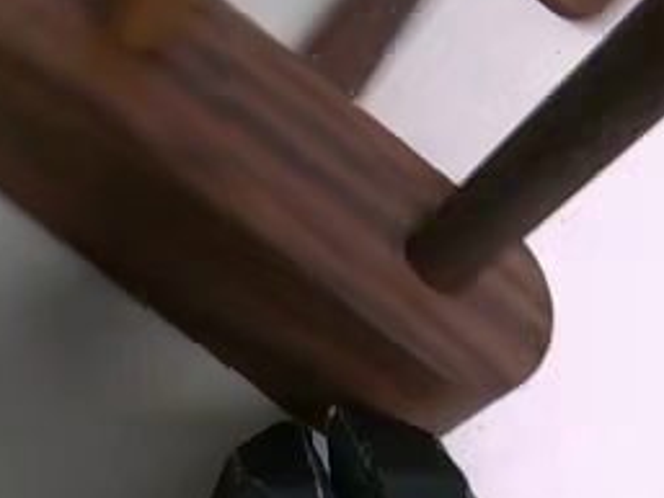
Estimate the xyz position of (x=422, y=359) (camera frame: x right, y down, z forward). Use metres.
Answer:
(0.008, 0.010, 0.093)

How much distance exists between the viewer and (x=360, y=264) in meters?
0.094

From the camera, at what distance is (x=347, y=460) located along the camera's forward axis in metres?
0.081

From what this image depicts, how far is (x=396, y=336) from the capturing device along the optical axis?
9.3 cm

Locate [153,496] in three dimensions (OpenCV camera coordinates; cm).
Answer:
(-1.7, 2.3, 9.3)

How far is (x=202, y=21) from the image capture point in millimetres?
98

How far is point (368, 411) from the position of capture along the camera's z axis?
0.088m

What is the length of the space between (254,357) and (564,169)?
34 millimetres

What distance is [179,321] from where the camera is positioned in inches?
4.01

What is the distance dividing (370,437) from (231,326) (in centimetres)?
2.3

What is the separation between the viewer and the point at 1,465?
0.286 ft

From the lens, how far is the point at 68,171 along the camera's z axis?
0.096 meters

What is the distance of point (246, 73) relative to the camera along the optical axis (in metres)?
0.098

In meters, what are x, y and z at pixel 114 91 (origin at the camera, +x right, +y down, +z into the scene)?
(-0.019, -0.014, 0.092)
